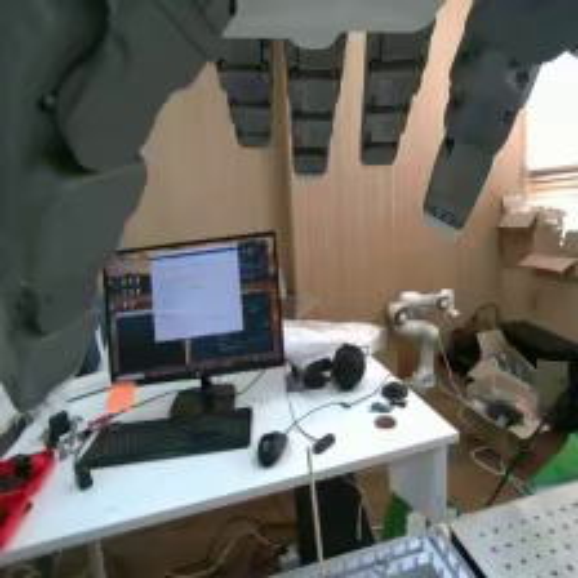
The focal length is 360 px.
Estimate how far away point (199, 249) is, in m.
1.083
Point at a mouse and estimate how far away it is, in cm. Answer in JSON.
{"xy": [272, 447], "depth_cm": 80.2}
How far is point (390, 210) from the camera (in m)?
2.965
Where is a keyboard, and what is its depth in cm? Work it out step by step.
Position in the image: (114, 445)
Opposite edges: (89, 447), (248, 428)
Apparent size = sqrt((248 - 89)^2 + (447 - 428)^2) = 160 px
True size: about 40.5 cm
Depth = focal length * true size / apparent size = 360 * 40.5 / 160 = 91.1 cm
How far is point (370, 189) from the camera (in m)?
2.894
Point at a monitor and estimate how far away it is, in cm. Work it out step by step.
Position in the image: (202, 310)
Opposite edges: (107, 321), (279, 300)
Apparent size = sqrt((279 - 107)^2 + (321 - 300)^2) = 173 px
True size: about 51.5 cm
Depth = focal length * true size / apparent size = 360 * 51.5 / 173 = 107.2 cm
